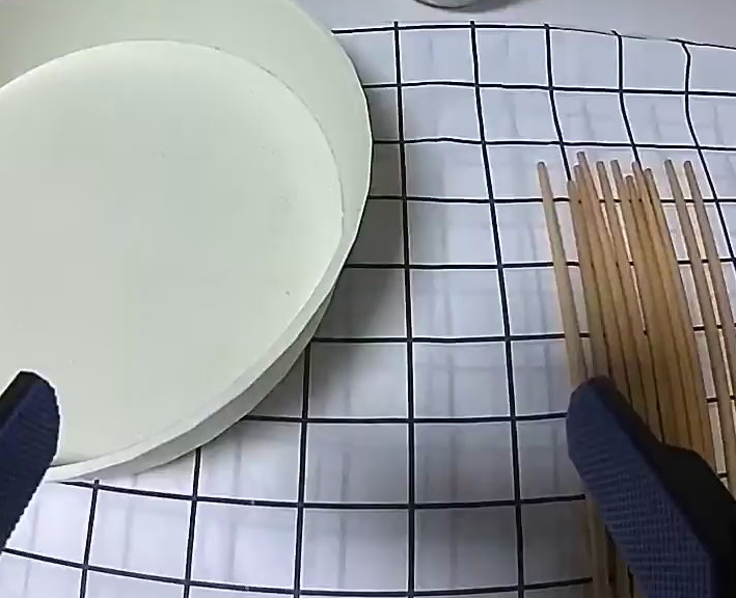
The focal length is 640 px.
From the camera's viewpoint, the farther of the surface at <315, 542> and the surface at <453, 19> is the surface at <453, 19>.
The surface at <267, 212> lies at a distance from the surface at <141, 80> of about 124 millimetres.
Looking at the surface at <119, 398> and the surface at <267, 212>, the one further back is the surface at <267, 212>.
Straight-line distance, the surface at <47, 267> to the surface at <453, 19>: 302 millimetres.
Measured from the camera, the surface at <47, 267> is 289 millimetres away.
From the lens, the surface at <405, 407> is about 289 millimetres away.
